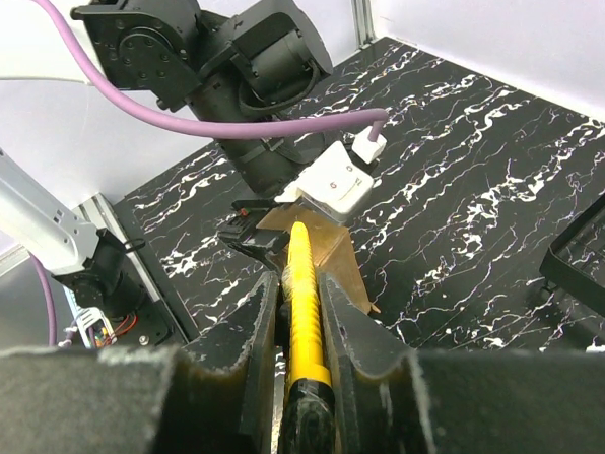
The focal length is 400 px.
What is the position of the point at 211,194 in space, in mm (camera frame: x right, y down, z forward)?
(-170, -61, 744)

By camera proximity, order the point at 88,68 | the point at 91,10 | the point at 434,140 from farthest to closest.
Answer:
1. the point at 434,140
2. the point at 91,10
3. the point at 88,68

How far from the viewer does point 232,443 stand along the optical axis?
0.060m

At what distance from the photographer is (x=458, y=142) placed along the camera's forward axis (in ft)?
2.237

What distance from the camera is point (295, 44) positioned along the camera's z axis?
28.6cm

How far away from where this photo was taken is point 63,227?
457mm

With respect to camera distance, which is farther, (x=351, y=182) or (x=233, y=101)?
(x=233, y=101)

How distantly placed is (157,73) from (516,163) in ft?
1.836

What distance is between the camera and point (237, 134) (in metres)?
0.178

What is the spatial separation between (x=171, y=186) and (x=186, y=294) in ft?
0.856

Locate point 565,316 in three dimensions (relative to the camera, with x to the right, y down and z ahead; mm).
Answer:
(314, 107, 469)

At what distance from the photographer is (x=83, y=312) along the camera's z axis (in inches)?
24.27

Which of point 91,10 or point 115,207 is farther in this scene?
point 115,207

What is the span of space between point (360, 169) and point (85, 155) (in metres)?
0.672

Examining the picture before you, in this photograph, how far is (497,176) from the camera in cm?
61.9

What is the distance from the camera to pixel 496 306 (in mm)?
496

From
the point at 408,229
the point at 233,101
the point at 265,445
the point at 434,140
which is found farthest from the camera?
the point at 434,140

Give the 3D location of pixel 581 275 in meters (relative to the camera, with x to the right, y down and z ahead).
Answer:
(0.301, 0.053, 0.425)

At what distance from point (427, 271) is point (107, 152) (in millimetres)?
651

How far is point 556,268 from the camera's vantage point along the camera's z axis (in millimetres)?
453

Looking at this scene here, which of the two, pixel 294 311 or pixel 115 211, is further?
pixel 115 211

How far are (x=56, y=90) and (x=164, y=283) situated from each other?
0.389 m

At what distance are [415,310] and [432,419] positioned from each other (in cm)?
51.5
